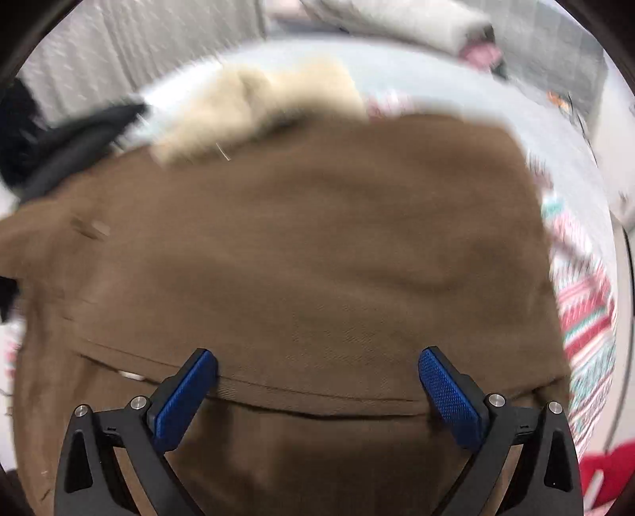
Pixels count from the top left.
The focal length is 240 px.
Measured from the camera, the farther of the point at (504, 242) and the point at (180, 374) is the point at (504, 242).
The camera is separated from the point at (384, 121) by 15.4 cm.
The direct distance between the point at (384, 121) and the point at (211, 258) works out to 15.8 cm.
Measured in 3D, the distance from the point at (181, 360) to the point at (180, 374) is 3.4 cm.
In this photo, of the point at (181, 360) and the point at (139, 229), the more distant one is the point at (139, 229).
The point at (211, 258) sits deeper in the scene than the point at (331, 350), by 2.6 cm.
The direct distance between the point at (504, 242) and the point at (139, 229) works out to 26.4 cm.
